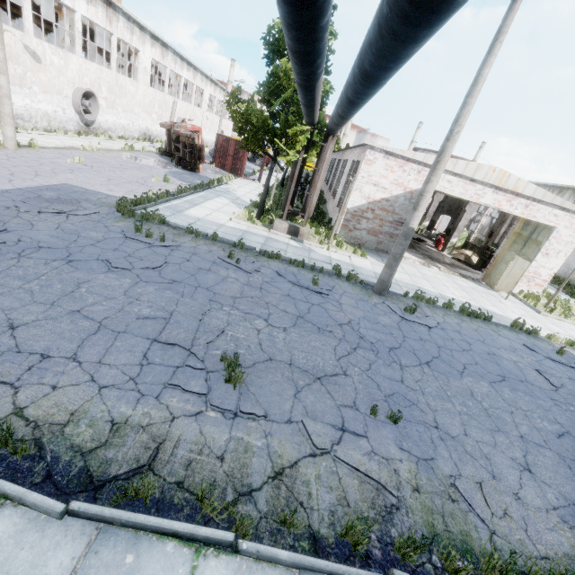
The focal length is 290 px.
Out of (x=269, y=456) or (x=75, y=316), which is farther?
(x=75, y=316)

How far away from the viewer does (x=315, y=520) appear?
11.1 feet

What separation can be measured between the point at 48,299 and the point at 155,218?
19.4 feet

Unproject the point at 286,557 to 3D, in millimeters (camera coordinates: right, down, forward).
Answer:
(-14, 2713, 2889)

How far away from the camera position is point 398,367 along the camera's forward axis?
21.9 feet

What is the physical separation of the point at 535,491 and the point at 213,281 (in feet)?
25.1

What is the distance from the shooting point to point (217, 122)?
174 ft

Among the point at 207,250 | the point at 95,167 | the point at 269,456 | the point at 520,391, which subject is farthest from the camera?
the point at 95,167

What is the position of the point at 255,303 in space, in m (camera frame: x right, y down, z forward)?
(-0.83, 0.41, 7.48)

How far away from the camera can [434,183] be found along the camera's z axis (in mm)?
8812

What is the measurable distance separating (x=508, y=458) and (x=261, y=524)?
4.67 m

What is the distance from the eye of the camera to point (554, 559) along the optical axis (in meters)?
3.76

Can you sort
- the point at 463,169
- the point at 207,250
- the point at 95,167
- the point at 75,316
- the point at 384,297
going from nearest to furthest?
the point at 75,316 < the point at 207,250 < the point at 384,297 < the point at 463,169 < the point at 95,167

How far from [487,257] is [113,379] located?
22.9 m

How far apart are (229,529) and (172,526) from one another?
606 mm

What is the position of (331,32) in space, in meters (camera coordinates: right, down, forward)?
(1.77, -10.33, 11.66)

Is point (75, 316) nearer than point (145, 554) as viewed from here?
No

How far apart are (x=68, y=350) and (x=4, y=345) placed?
83 cm

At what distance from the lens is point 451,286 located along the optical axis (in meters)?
14.4

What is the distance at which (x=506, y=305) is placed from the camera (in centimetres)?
1413

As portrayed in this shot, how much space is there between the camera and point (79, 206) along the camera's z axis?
9.94 metres

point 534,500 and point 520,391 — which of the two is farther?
point 520,391

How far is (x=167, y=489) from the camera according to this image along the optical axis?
3.25 metres
